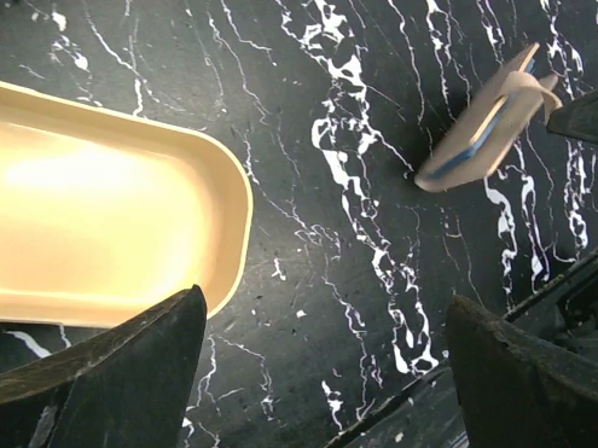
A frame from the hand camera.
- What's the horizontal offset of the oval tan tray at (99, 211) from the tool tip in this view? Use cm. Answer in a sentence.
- The left-right offset of the oval tan tray at (99, 211) with respect to the end effector is 12.1 cm to the left.
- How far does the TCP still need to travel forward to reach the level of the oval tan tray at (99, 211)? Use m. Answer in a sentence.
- Counting only the direction the gripper points, the oval tan tray at (99, 211) is ahead of the jaw tips by 0.091 m.
